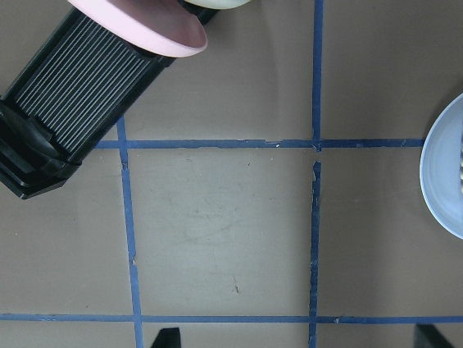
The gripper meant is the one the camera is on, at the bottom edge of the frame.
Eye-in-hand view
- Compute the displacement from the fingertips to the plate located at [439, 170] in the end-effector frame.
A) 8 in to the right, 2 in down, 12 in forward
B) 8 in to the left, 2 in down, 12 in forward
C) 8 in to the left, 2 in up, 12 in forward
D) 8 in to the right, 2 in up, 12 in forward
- D
